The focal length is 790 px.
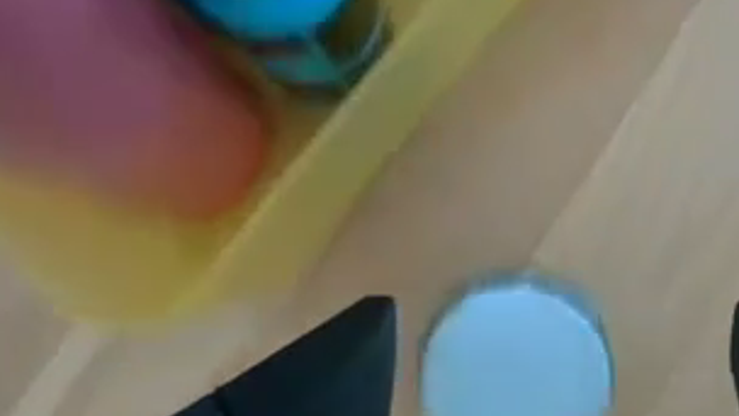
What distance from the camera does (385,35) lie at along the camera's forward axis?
0.198 metres

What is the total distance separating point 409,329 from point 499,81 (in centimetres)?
7.2

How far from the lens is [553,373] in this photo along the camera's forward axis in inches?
4.22

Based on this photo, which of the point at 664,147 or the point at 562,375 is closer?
the point at 562,375

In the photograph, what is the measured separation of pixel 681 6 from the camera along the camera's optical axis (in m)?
0.208

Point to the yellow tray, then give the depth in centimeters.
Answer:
[431,18], 15.5 centimeters

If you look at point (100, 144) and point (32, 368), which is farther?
point (32, 368)

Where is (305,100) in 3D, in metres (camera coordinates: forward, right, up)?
(0.200, -0.015, 0.027)

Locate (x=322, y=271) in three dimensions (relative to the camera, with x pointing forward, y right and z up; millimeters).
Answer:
(216, -12, -17)

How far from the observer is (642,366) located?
19.7cm

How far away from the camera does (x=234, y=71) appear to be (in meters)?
0.181

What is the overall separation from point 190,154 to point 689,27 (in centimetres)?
13.5

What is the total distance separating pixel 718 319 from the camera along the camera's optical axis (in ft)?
0.640

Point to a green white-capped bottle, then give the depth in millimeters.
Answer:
(519, 380), 107 millimeters

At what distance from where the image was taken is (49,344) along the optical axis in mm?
227

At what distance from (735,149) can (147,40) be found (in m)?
0.149

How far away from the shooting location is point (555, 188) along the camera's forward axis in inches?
8.17

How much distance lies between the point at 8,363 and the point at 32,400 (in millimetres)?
12

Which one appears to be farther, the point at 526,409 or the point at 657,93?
the point at 657,93
